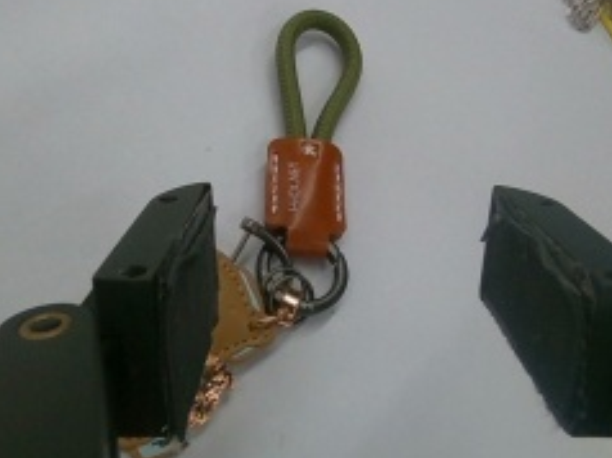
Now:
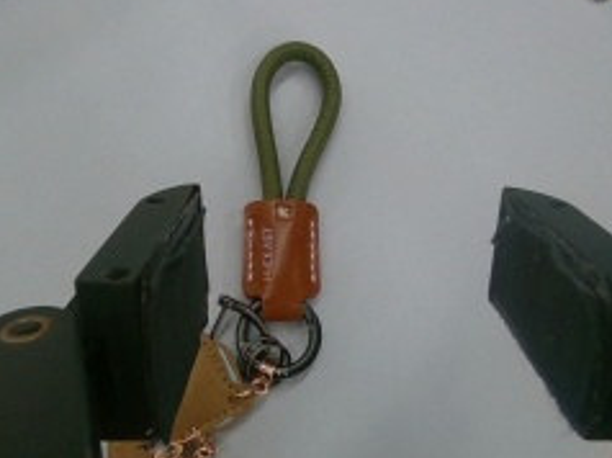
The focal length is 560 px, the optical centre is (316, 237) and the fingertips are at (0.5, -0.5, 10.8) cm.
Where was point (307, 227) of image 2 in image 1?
[332, 170]
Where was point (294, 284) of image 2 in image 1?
[320, 220]
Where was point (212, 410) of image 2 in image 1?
[231, 337]
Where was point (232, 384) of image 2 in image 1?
[254, 311]
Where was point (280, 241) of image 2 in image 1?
[306, 176]
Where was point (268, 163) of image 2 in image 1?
[293, 106]
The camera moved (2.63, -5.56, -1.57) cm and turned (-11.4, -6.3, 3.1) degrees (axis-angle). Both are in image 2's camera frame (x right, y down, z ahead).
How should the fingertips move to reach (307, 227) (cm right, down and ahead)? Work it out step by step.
Same point in image 1: (332, 170)
Lens distortion: small
Corrected for the turn = (332, 170) rotated by (11.4, 6.3, -3.1) degrees = (389, 49)
Disparity in y = 49 - 227 = -178 px
Pixels from centre = 49 - 237 = -188 px
Depth = (focal length * move down - pixels from centre * move ahead) / disparity = (560 * (-5.56) - (-188) * (-1.57)) / (-178) = (-3113.6 - 295.16) / (-178) = -3408.76 / (-178) = 19.2 cm
Right of the camera = (x - centre x) * depth / focal length = (307 - 316) * 19.2 / 560 = -0.3 cm
Down from the camera = (y - centre y) * depth / focal length = (227 - 237) * 19.2 / 560 = -0.3 cm
Offset = (right, down, depth) - fingertips = (-0.3, -0.3, 19.2) - (0.5, -0.5, 10.8) = (-0.8, 0.2, 8.4) cm
Would the fingertips close on that exact spot? no
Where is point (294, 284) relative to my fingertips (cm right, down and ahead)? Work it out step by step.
Same point in image 1: (320, 220)
Lens distortion: small
Corrected for the turn = (320, 220) rotated by (11.4, 6.3, -3.1) degrees = (379, 104)
Disparity in y = 104 - 284 = -180 px
Pixels from centre = 104 - 237 = -133 px
Depth = (focal length * move down - pixels from centre * move ahead) / disparity = (560 * (-5.56) - (-133) * (-1.57)) / (-180) = (-3113.6 - 208.81) / (-180) = -3322.41 / (-180) = 18.5 cm
Right of the camera = (x - centre x) * depth / focal length = (294 - 316) * 18.5 / 560 = -0.7 cm
Down from the camera = (y - centre y) * depth / focal length = (284 - 237) * 18.5 / 560 = 1.6 cm
Offset = (right, down, depth) - fingertips = (-0.7, 1.6, 18.5) - (0.5, -0.5, 10.8) = (-1.2, 2.1, 7.7) cm
Would the fingertips close on that exact spot? no
